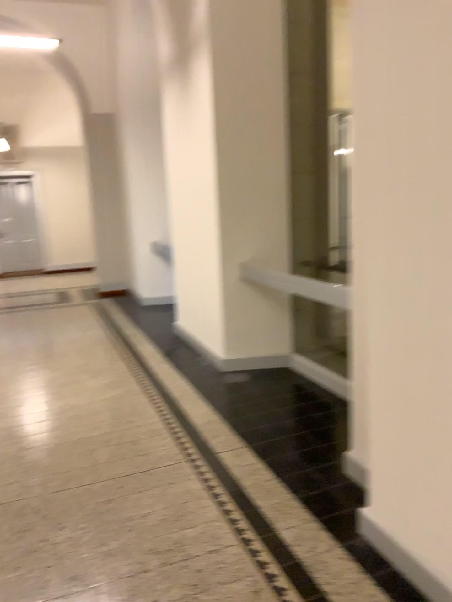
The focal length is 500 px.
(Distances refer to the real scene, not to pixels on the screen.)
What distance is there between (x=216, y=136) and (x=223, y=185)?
0.40 m

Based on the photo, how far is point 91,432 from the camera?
132 inches

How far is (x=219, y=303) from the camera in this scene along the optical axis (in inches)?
174

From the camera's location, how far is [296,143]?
4.21m

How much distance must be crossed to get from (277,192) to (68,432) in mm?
2495

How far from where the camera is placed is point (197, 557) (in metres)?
2.12

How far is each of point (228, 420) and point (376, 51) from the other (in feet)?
7.96

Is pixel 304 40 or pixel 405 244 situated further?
pixel 304 40

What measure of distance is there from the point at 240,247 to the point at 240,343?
34.0 inches

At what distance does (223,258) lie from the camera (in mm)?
4316

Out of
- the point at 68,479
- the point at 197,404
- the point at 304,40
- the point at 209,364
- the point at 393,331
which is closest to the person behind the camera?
the point at 393,331

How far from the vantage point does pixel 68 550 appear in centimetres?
222

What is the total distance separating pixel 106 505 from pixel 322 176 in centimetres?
309

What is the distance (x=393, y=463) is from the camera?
2.01 meters

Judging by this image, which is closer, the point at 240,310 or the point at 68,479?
the point at 68,479

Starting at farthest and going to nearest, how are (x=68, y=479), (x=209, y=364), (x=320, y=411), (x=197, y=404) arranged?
1. (x=209, y=364)
2. (x=197, y=404)
3. (x=320, y=411)
4. (x=68, y=479)

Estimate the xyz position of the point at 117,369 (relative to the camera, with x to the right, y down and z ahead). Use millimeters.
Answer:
(-994, 637, 4582)

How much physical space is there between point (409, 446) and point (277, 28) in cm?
344

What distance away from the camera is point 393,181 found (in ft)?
5.95

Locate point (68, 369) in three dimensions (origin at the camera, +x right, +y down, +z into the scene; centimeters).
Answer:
(-147, 65, 466)

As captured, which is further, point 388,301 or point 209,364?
point 209,364

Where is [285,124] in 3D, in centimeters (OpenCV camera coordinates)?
(48, -144, 415)

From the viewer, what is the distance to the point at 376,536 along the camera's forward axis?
84.0 inches
